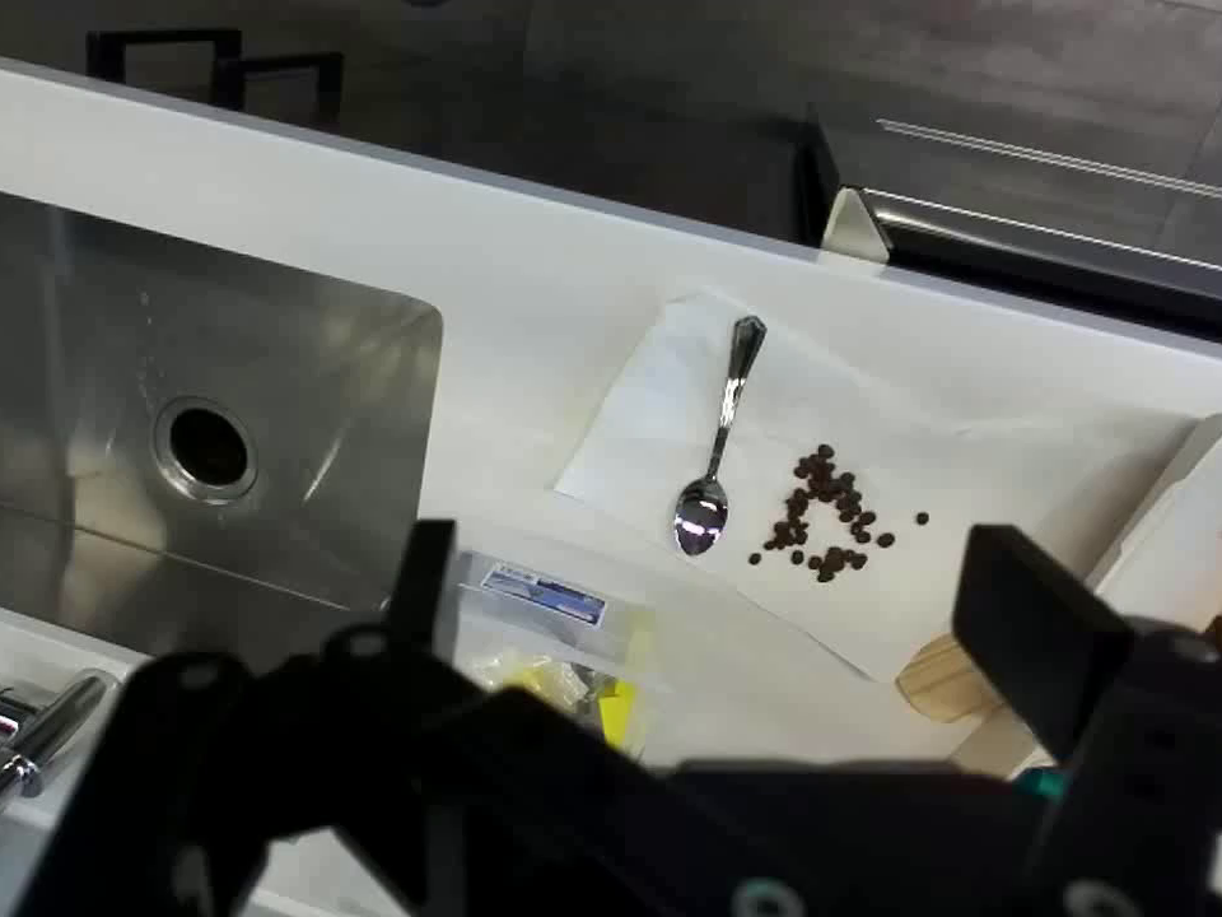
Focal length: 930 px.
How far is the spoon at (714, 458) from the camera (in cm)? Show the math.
Actual span ≈ 17.1 cm
Edge pixels: (691, 554), (750, 316)
Span in the image = sqrt((750 - 691)^2 + (554 - 316)^2) = 245 px
Distance from the camera = focal length * actual span / span in the image = 930 * 17.1 / 245 = 64.9 cm
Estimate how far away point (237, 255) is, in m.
0.68
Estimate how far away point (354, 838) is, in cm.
11.4
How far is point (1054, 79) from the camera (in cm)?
131.7
